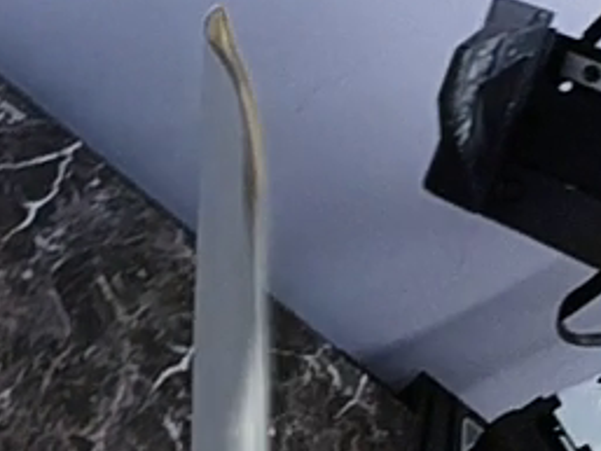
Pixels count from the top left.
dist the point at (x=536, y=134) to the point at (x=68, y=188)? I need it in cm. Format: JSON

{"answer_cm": 49.5}

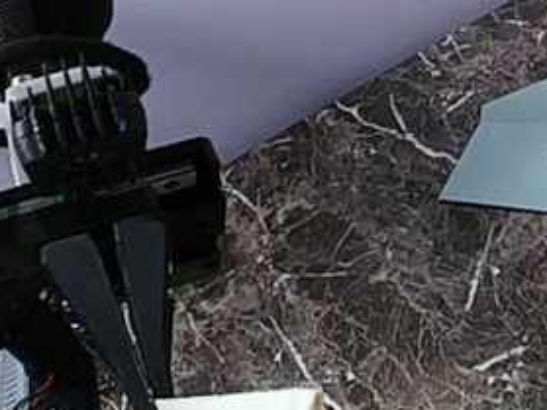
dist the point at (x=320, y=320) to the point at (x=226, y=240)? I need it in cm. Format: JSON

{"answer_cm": 17.1}

